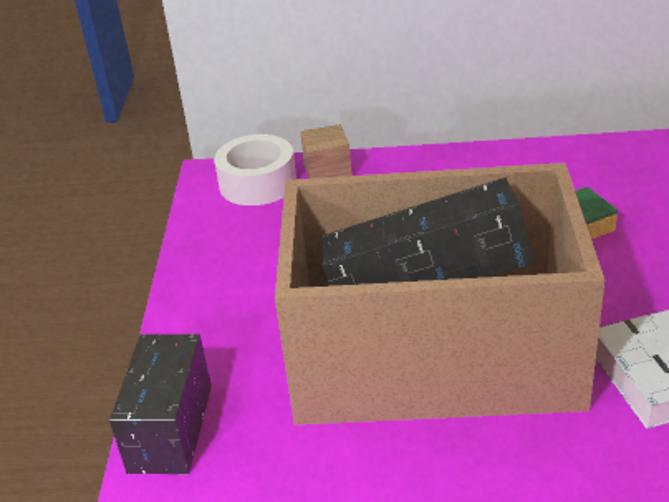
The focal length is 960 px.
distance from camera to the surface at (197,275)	1.2 m
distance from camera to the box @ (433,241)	1.0 m
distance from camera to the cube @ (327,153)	1.3 m
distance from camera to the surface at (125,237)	2.5 m
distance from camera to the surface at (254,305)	1.1 m
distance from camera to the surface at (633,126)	1.5 m
